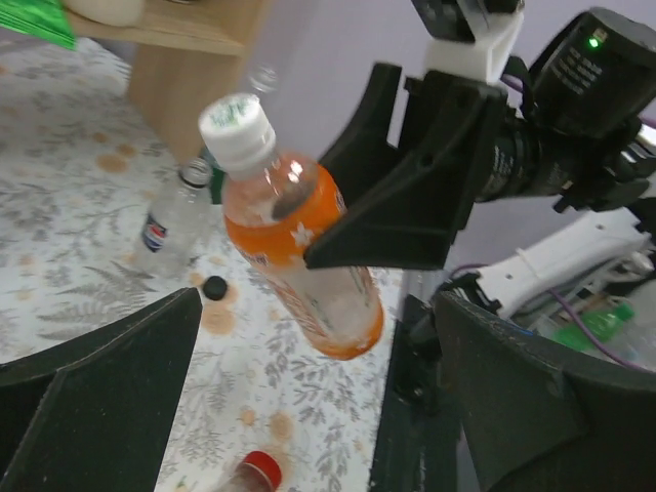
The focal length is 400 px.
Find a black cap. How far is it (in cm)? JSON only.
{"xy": [215, 287], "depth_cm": 48.4}
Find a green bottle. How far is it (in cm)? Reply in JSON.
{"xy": [605, 323], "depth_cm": 76.4}
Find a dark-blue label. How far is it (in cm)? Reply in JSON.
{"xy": [154, 235], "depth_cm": 41.2}
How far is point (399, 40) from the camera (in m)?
0.644
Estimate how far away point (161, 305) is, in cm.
12.2
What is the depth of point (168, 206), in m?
0.395
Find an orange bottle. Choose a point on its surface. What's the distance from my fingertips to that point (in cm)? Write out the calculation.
Where the fingertips would meet: at (316, 298), depth ≈ 14.9 cm
Orange bottle: at (281, 199), depth ≈ 20.3 cm
Forward = object depth - fingertip depth = 20.3 - 14.9 = 5.4 cm
Right of the fingertips ≈ -1.8 cm
Down from the fingertips ≈ -4.3 cm
Distance = sqrt(forward^2 + right^2 + down^2) = sqrt(5.4^2 + (-1.8)^2 + (-4.3)^2) = 7.1 cm
